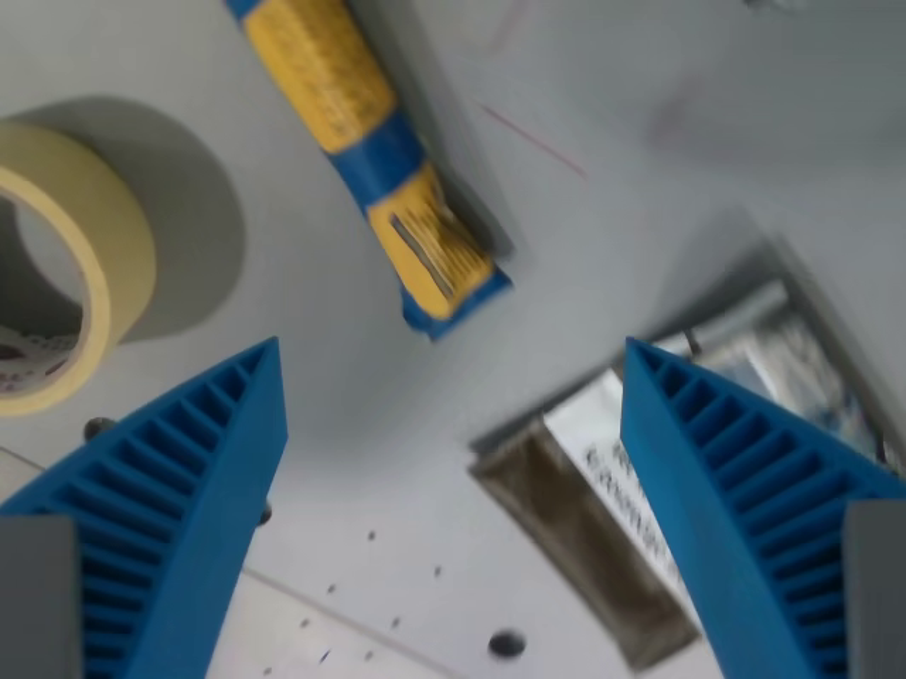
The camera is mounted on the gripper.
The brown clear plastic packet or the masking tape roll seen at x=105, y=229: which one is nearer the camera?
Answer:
masking tape roll
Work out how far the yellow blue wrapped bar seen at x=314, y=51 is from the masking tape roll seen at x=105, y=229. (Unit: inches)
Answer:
4
